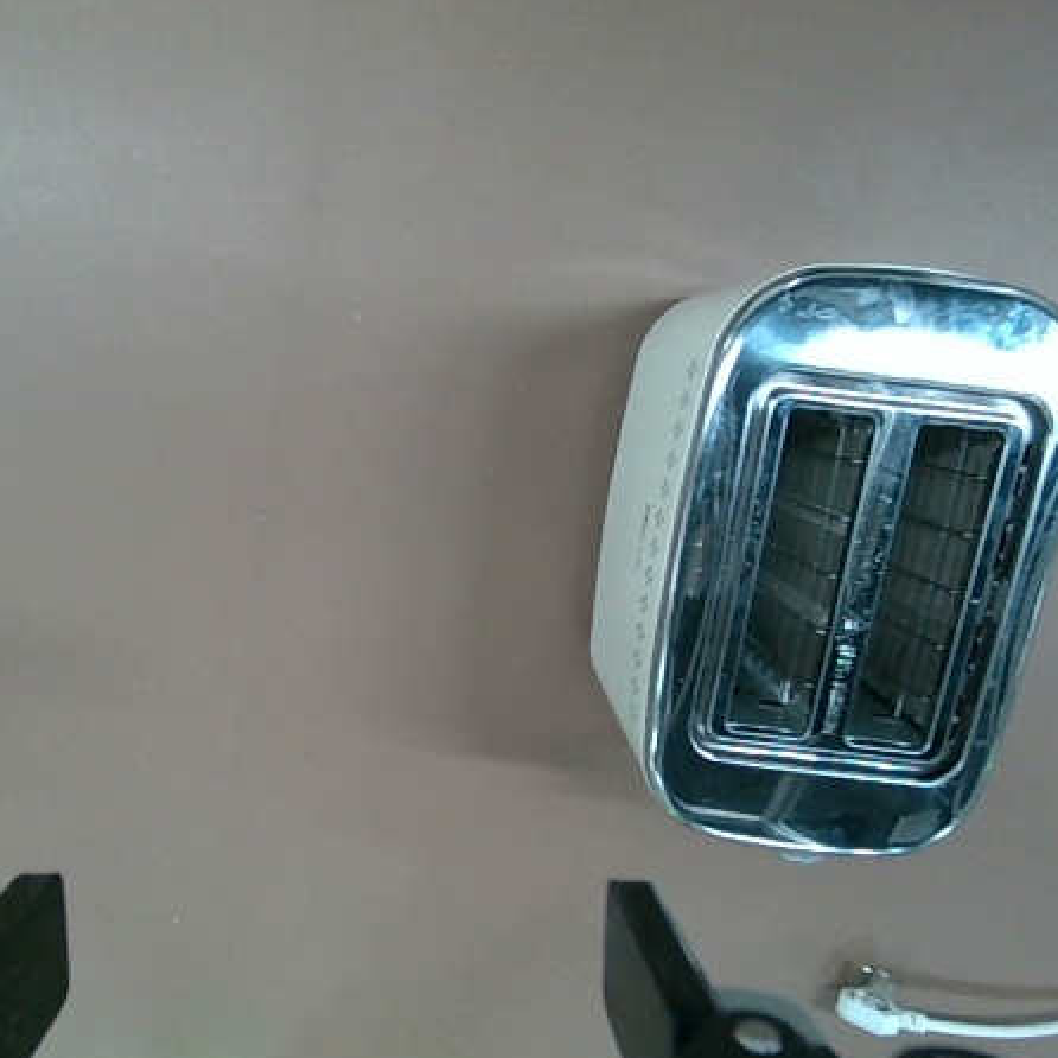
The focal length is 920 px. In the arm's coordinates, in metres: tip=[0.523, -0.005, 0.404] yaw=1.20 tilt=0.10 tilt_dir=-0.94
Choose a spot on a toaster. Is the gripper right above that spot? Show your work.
Toaster: pixel (850, 437)
Spot straight below the gripper: (414, 533)
Error right in the image ≈ 0.185 m
Error up in the image ≈ 0.067 m
Image right, in the arm's axes = (cos(yaw), sin(yaw)) = (cos(1.20), sin(1.20)) = (0.362, 0.932)
Image up, in the arm's axes = (-sin(yaw), cos(yaw)) = (-0.932, 0.362)
Move = error right * image right + error up * image up = 0.185 * (0.362, 0.932) + 0.067 * (-0.932, 0.362) = (0.005, 0.197) m
Goal = tip + move = (0.523, -0.005) + (0.005, 0.197) = (0.528, 0.192) m
Distance to move = sqrt(0.005^2 + 0.197^2) = 0.197 m
Lined up (within 0.02 m)? 0.197 >= 0.02, so no
